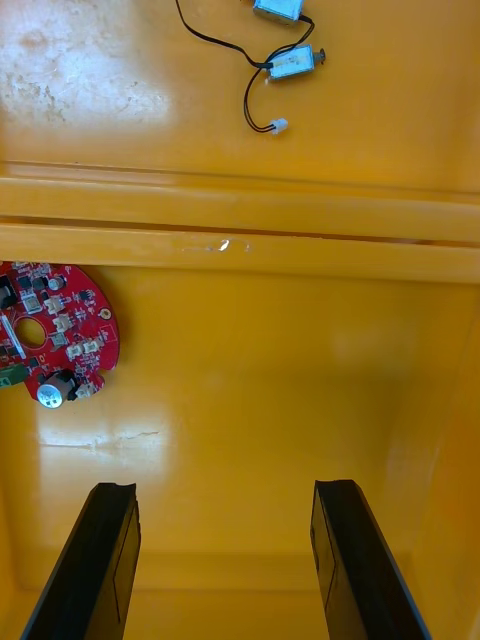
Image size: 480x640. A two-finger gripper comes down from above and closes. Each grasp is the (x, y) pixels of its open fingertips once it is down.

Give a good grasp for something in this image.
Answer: [[286, 21], [299, 100]]

